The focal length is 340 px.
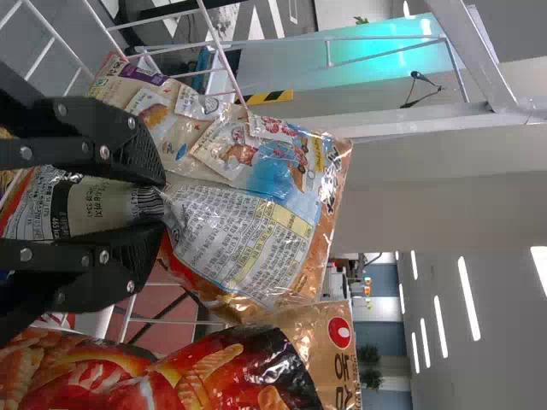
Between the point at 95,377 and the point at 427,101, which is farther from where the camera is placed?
the point at 427,101

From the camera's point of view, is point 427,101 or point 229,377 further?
point 427,101

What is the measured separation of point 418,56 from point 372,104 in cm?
38.8

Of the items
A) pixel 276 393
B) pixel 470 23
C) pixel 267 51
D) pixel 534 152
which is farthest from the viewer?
pixel 267 51

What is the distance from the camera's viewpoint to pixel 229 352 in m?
0.15

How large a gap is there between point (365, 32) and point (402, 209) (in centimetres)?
110.1

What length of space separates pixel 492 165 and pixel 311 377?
152.0 centimetres

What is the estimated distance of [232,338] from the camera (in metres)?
0.16

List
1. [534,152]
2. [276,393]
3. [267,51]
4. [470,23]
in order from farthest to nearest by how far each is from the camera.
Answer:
[267,51], [534,152], [470,23], [276,393]

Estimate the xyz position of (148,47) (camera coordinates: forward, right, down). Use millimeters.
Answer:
(1729, -667, -808)

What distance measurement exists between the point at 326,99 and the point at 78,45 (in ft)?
3.85

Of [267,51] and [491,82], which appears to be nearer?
[491,82]

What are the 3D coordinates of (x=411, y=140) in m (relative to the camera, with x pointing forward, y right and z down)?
(1.500, 0.599, -0.280)

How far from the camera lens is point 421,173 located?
1.43 meters

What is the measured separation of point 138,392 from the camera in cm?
13.2

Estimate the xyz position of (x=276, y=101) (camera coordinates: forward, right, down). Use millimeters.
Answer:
(1879, -5, -570)

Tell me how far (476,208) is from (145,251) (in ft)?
5.50

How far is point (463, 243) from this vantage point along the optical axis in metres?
1.77

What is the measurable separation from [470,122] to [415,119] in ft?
0.14

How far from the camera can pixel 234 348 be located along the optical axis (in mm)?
151

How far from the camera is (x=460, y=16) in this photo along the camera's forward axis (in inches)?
7.72

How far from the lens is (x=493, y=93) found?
24.2cm

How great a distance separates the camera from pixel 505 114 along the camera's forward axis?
25.5 centimetres
